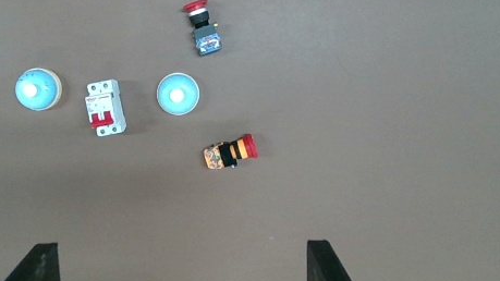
Relative to the jaws, the side-to-side position of the white circuit breaker at x=105, y=110 is 13 cm to the left.
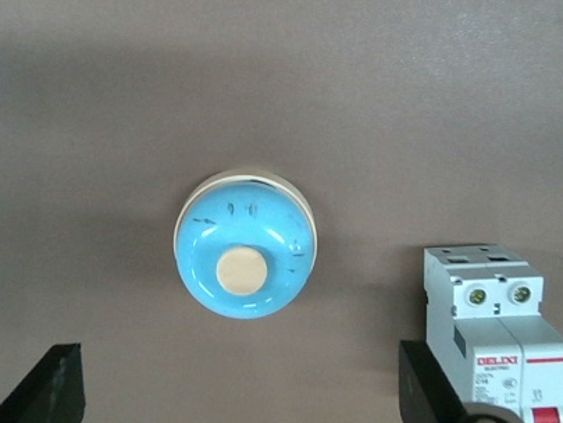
Relative to the jaws, the side-to-side position of the white circuit breaker at x=502, y=358 is 9 cm to the right.
